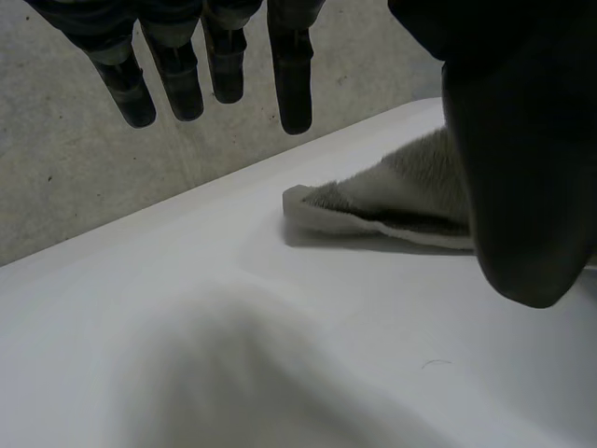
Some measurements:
The distance from the camera to point (58, 321) is 32.7 centimeters.
The camera's distance to point (325, 38) is greater than its distance to point (134, 240) by 31.7 centimeters.
Of point (16, 333) and point (39, 118), the one with the larger depth is point (39, 118).
